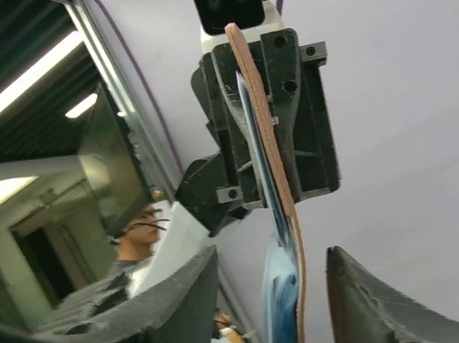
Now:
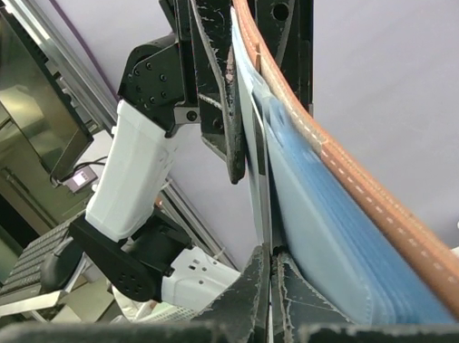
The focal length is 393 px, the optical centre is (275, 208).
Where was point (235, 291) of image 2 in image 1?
on the gripper
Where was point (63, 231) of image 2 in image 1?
[106, 284]
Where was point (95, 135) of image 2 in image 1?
[155, 198]
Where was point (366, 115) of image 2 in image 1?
[417, 210]
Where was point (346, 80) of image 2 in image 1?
[399, 175]
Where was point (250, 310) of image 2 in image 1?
on the gripper
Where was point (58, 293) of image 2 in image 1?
hidden
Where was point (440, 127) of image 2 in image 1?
out of view
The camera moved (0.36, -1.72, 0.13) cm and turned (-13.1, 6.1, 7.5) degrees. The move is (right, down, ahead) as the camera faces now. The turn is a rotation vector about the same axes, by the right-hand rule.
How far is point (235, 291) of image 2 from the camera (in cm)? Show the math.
Same point in image 1: it moves with the camera, so can't triangulate
Depth ≈ 9.7 cm
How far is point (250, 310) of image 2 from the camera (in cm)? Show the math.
Same point in image 1: it moves with the camera, so can't triangulate
Depth ≈ 8.5 cm
